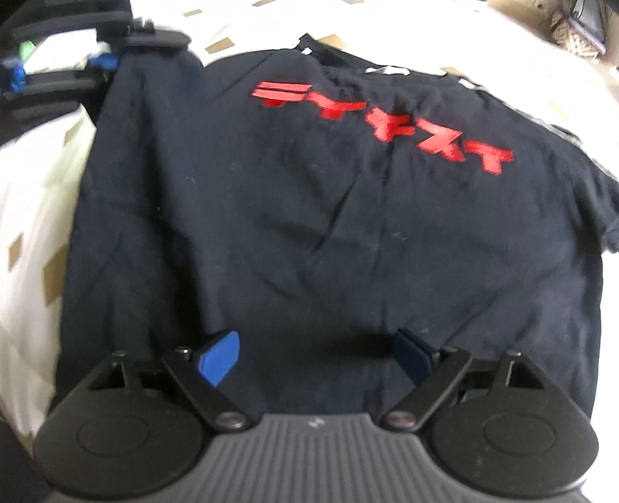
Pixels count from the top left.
The depth of the point at x=242, y=309 is 6.1 inches.
From the look of it, the point at x=236, y=241 is 6.5 inches from the camera.
From the lens, the point at x=463, y=68 is about 11.4 inches away.
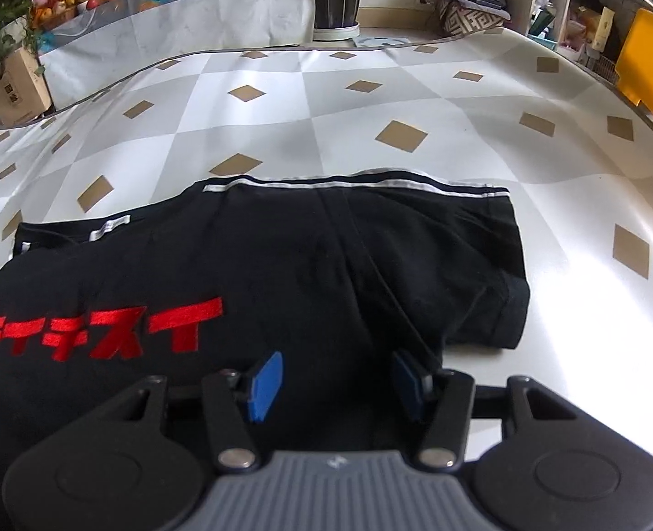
The depth of the point at x=267, y=15 is 42.4 inches.
From the look of it, the point at x=611, y=180 is 10.2 inches from the camera.
From the lens, the point at x=341, y=355 is about 6.2 inches away.
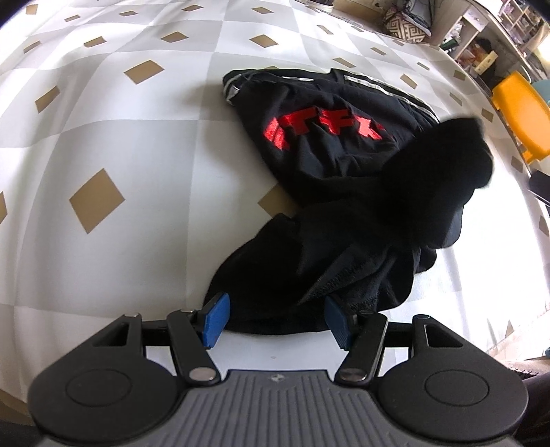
The depth of the point at x=468, y=243 is 10.7 inches.
From the look of it, the point at x=277, y=243 is 6.6 inches from the camera.
From the lens, the point at x=432, y=261 is about 8.8 inches away.
